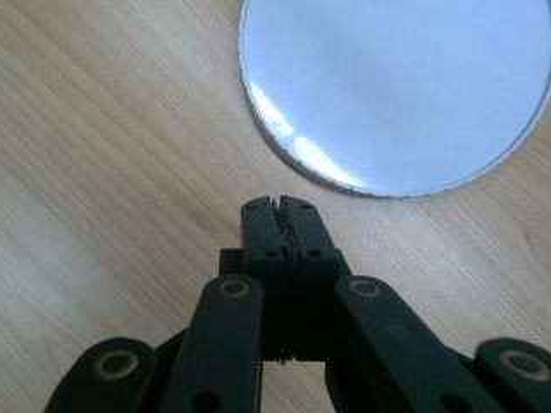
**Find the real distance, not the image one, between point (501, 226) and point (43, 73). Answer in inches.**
~10.9 inches

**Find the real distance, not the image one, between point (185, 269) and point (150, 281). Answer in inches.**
~0.8 inches

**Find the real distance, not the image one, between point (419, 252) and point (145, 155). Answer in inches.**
~6.5 inches

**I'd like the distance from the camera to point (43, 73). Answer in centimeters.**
~21.0 centimeters

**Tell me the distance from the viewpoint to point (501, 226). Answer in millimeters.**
~217 millimeters

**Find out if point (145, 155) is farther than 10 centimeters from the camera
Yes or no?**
yes

